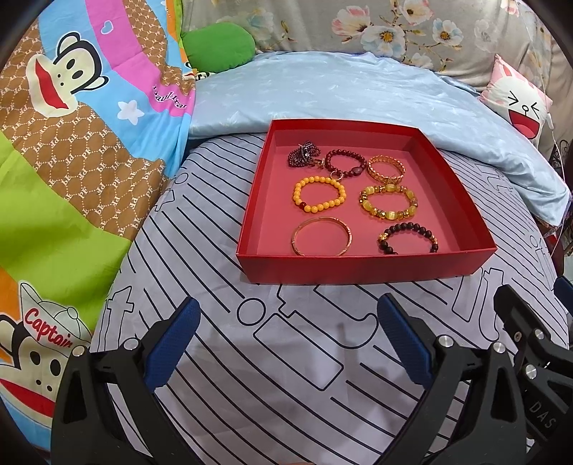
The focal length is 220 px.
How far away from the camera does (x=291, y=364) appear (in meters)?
0.15

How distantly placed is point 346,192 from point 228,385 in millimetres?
244

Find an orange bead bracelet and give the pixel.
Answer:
[319,194]

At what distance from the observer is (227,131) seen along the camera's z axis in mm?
361

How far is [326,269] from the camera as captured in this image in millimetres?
167

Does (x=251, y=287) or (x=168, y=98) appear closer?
(x=251, y=287)

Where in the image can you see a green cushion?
(219,46)

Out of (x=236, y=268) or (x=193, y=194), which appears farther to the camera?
(x=193, y=194)

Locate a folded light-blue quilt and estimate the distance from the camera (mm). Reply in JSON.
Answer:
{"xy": [340, 89], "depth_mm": 432}

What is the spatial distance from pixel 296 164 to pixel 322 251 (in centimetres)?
14.5

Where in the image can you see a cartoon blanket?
(71,150)

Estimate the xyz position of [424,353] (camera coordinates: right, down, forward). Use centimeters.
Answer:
(5.1, 4.5, 6.1)

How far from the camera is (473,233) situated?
175 millimetres

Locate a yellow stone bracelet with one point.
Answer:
[388, 201]

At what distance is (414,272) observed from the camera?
0.17 meters

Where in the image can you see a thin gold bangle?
[321,241]

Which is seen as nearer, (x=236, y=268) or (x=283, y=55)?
(x=236, y=268)

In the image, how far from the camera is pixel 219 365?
0.15m

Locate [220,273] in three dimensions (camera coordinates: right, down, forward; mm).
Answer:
(-65, 41, 207)

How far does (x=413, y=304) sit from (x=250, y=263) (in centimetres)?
15.1

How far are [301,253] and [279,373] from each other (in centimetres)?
11.3

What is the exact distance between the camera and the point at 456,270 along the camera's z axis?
0.547ft

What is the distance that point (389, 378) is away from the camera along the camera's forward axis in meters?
0.14
